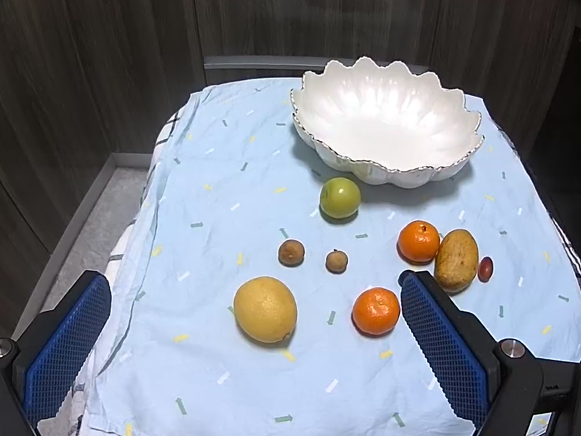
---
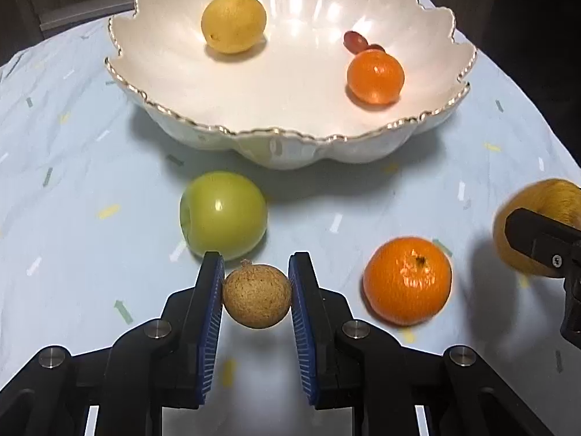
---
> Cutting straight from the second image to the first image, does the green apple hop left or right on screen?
Right.
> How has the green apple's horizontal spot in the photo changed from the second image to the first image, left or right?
Right.
